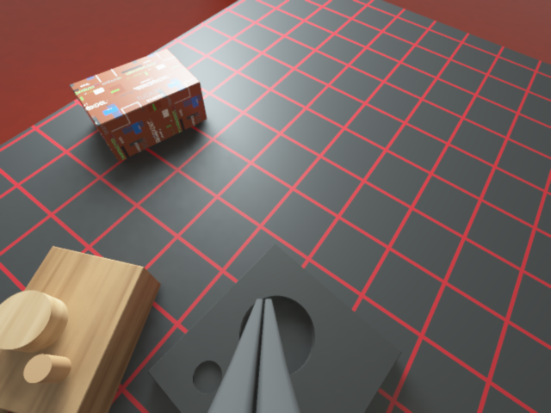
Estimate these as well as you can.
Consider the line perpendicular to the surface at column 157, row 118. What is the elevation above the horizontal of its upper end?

0 degrees

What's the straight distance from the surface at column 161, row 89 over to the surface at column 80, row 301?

19.2cm

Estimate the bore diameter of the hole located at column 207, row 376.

1.9cm

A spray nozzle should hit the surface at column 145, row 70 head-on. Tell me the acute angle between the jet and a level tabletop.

90 degrees

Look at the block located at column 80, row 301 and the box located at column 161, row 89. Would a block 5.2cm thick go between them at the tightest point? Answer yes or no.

yes

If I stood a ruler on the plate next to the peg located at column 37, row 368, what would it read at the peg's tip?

1.9cm

